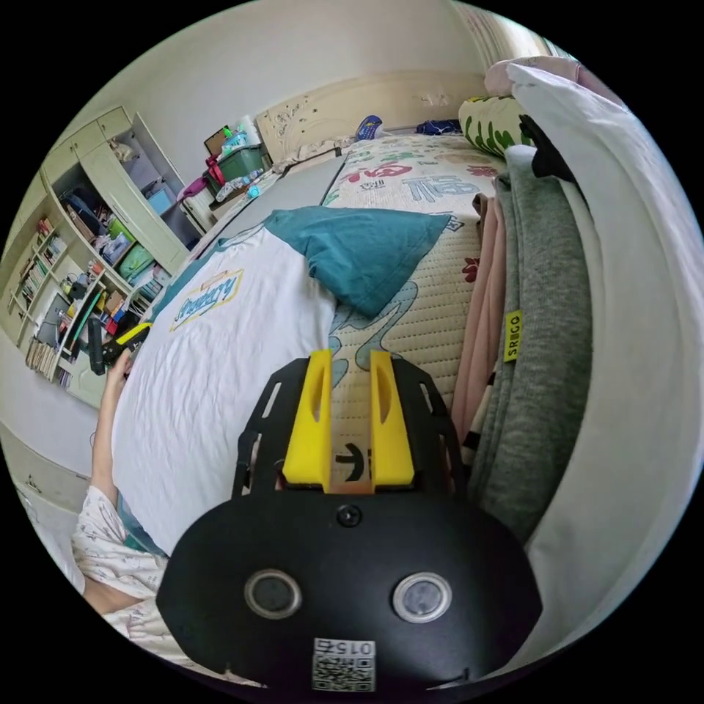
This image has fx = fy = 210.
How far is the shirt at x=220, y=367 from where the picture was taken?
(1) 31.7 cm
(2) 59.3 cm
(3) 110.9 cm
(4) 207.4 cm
(1) 31.7 cm
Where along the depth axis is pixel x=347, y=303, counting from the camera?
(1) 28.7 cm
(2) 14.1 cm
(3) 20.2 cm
(1) 28.7 cm
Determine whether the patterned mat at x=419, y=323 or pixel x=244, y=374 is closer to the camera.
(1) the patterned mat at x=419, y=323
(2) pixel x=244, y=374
(1) the patterned mat at x=419, y=323
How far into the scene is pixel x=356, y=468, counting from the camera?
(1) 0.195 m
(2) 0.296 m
(1) 0.195 m
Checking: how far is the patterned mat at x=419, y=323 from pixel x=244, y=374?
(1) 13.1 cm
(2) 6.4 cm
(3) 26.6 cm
(3) 26.6 cm
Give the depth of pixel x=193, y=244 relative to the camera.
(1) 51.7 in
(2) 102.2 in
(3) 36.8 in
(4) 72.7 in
(2) 102.2 in
